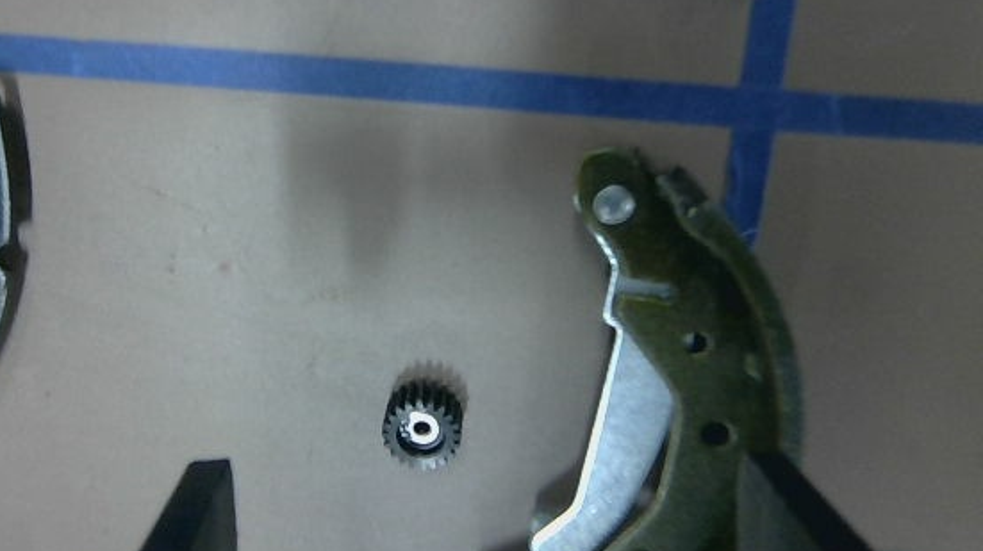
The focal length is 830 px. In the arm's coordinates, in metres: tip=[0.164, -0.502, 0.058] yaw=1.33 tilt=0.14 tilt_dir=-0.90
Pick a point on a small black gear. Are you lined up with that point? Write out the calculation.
Small black gear: pixel (425, 414)
Going straight down, the gripper lands at: (484, 337)
Error right in the image ~ -0.017 m
Error up in the image ~ -0.021 m
Image right, in the arm's axes = (cos(yaw), sin(yaw)) = (cos(1.33), sin(1.33)) = (0.238, 0.971)
Image up, in the arm's axes = (-sin(yaw), cos(yaw)) = (-0.971, 0.238)
Move = error right * image right + error up * image up = -0.017 * (0.238, 0.971) + (-0.021) * (-0.971, 0.238) = (0.016, -0.022) m
New position = tip + move = (0.164, -0.502) + (0.016, -0.022) = (0.180, -0.524) m
Distance to move = sqrt(0.016**2 + (-0.022)**2) = 0.027 m
Lined up (within 0.02 m)? 0.027 >= 0.02, so no
